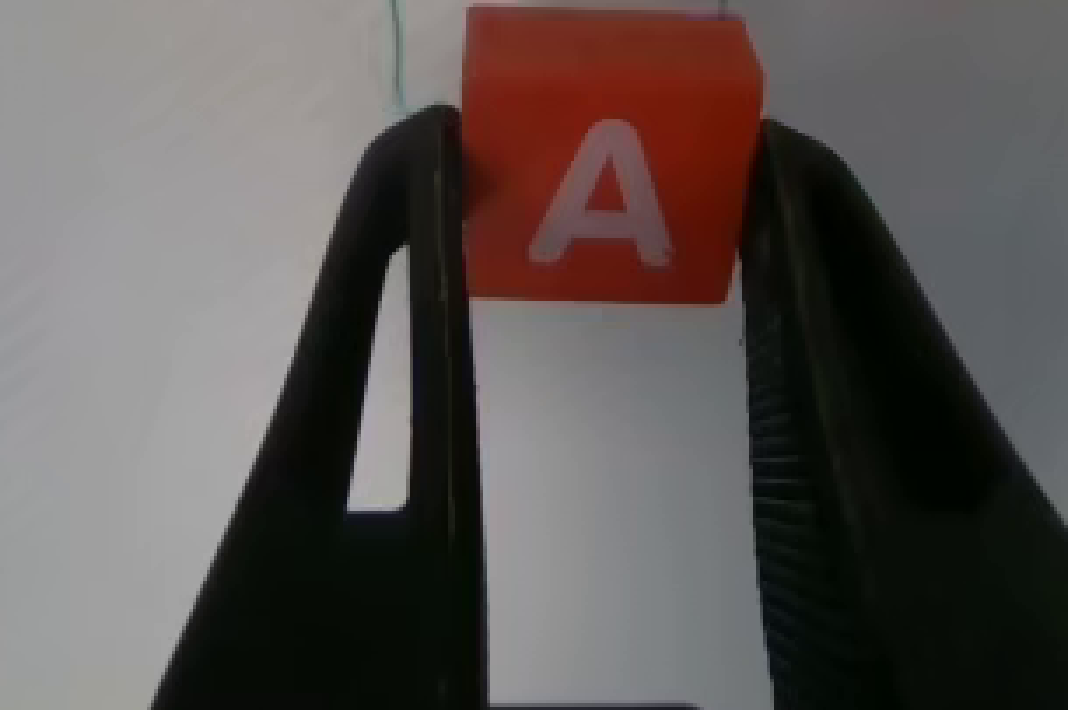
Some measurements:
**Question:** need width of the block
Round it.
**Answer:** Approx. 3 cm.

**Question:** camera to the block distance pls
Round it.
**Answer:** Approx. 12 cm.

